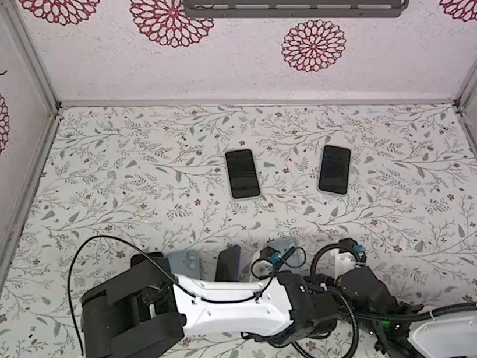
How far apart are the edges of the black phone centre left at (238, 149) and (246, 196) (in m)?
0.13
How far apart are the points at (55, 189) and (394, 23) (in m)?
0.94
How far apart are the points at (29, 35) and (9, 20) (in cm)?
6.6
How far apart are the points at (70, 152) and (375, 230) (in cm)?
78.4
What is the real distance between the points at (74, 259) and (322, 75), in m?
0.91
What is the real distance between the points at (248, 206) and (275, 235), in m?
0.09
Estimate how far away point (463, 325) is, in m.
0.54
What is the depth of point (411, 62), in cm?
118.7
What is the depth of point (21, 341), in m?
0.83
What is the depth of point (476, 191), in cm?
105.9
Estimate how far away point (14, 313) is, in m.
0.86
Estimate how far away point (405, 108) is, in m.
1.23
